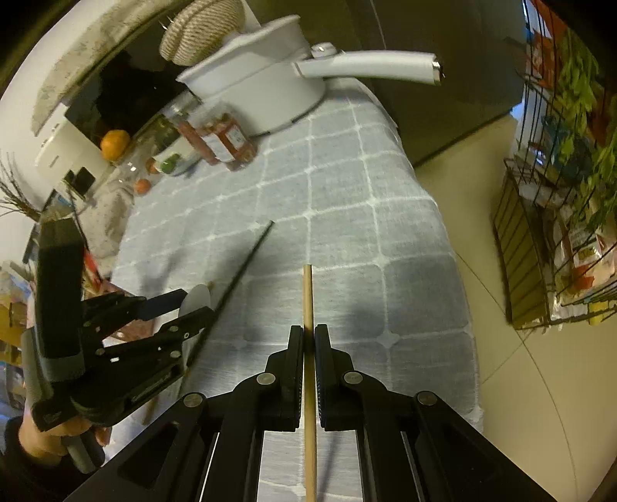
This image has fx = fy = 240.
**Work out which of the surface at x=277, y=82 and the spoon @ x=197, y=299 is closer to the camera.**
spoon @ x=197, y=299

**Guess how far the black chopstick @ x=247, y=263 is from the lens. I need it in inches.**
10.3

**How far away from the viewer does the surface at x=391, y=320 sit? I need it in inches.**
7.2

